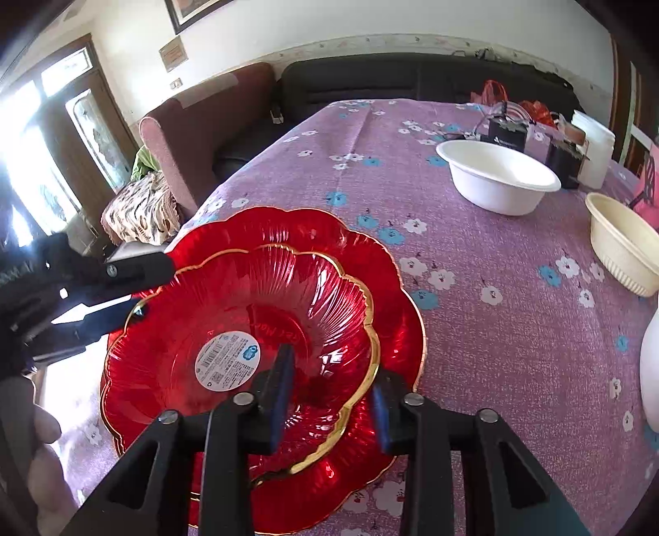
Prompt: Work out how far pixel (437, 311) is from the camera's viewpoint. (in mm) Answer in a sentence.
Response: Its depth is about 158 millimetres.

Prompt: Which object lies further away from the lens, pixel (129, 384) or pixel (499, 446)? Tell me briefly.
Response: Probably pixel (129, 384).

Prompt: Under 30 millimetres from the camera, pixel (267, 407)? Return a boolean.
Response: false

